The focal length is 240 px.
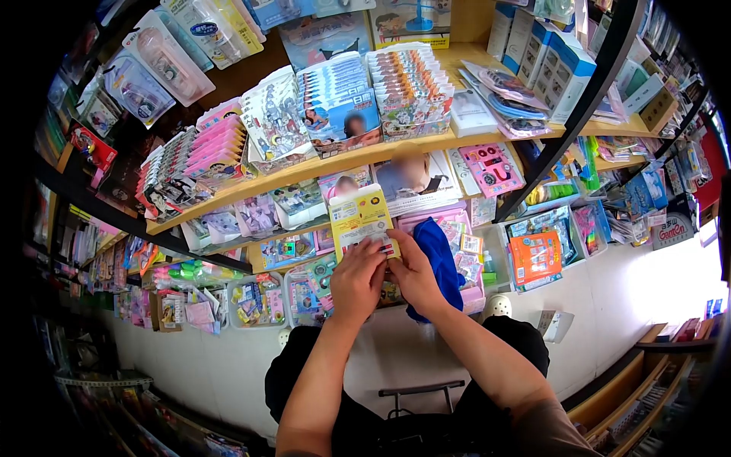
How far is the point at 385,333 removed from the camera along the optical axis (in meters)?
0.744

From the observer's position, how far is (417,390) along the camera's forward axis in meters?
0.676

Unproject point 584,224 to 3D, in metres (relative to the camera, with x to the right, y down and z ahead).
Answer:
(0.831, -0.019, 0.680)

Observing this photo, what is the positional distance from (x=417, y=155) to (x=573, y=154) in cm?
43.2

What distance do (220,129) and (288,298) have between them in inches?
25.56

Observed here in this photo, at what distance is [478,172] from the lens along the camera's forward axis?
484mm

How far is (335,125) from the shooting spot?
10.01 inches

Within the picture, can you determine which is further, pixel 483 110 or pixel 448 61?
pixel 448 61

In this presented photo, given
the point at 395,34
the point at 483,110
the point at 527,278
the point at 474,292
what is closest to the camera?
the point at 483,110

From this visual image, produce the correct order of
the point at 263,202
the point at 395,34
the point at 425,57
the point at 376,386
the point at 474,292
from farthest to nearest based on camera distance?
1. the point at 376,386
2. the point at 474,292
3. the point at 263,202
4. the point at 395,34
5. the point at 425,57

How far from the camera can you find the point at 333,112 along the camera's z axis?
236 millimetres

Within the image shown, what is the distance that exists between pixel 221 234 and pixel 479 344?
1.999 ft

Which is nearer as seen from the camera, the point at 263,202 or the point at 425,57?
the point at 425,57

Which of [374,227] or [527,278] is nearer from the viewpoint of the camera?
[374,227]

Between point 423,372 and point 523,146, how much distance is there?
80.1 centimetres

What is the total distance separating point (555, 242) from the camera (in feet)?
2.166

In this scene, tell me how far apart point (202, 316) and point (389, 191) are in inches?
37.36

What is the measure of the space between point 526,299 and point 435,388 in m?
0.483

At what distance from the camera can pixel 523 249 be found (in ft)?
2.167

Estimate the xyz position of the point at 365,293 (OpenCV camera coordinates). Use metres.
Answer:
(-0.019, 0.089, 0.315)

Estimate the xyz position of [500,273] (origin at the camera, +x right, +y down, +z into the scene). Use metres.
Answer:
(0.442, 0.164, 0.768)

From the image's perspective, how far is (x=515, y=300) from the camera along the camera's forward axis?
0.771 metres

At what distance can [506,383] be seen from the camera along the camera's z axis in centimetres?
22.8
